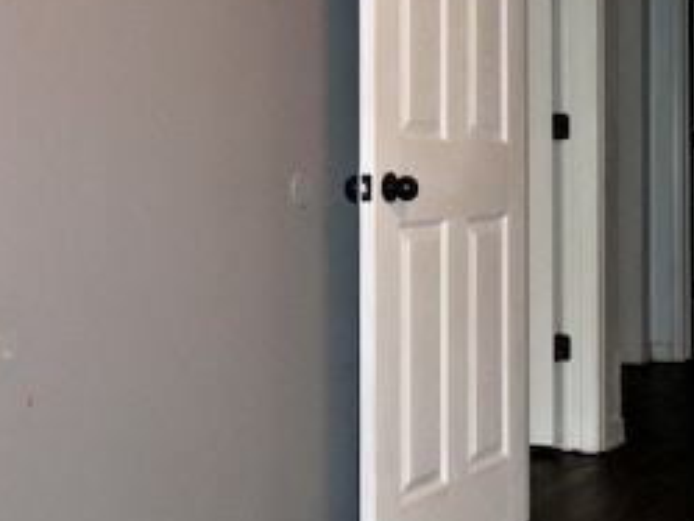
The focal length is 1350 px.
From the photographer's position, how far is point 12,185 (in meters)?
2.21

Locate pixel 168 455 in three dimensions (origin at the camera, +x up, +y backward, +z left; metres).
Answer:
(-0.35, -2.55, 0.32)

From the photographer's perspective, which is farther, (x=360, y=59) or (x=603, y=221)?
(x=603, y=221)

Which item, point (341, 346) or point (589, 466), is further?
point (589, 466)

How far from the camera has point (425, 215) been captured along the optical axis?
9.50ft

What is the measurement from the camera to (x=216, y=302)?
2652 millimetres

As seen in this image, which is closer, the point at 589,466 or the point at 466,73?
the point at 466,73

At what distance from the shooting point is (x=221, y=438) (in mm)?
2681

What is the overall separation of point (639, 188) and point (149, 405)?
11.3ft

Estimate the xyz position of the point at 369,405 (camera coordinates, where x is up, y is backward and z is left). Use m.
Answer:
(-0.29, -2.73, -0.05)

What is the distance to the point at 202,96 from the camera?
259 centimetres

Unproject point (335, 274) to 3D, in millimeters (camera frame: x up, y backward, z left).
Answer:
(-29, -2994, 22)

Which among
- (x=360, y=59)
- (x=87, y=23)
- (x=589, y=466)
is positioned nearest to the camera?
(x=87, y=23)

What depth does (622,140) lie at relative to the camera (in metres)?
5.64

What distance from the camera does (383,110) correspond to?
8.94 feet

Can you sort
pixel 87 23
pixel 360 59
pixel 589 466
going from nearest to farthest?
pixel 87 23 < pixel 360 59 < pixel 589 466

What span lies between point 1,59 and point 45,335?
1.49ft

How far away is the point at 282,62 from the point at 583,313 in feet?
5.90

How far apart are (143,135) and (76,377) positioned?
1.44 ft

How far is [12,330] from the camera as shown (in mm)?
2230

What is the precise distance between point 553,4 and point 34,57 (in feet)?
7.84

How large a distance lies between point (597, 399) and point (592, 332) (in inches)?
8.4

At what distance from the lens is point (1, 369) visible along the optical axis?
2216mm
